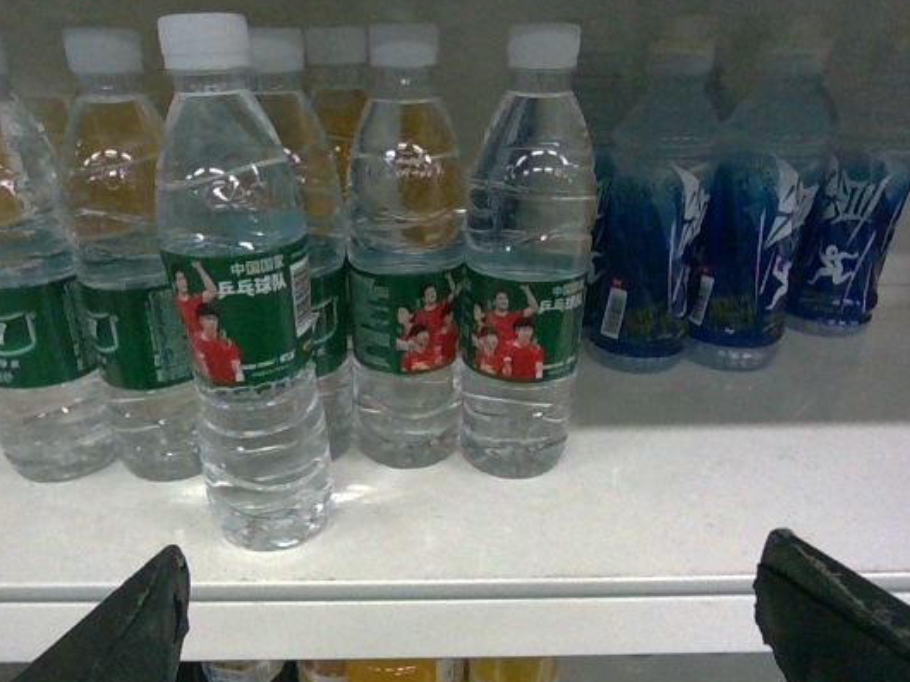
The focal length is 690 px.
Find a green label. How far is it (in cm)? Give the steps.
Location: (26, 332)
Edges: (15, 287), (39, 387)
Apparent size = sqrt((39 - 15)^2 + (387 - 287)^2) = 103 px
Actual size: about 5.3 cm
Depth = focal length * actual size / apparent size = 690 * 5.3 / 103 = 35.5 cm
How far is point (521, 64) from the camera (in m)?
0.301
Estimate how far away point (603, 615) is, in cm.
31.3
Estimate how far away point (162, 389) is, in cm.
35.4
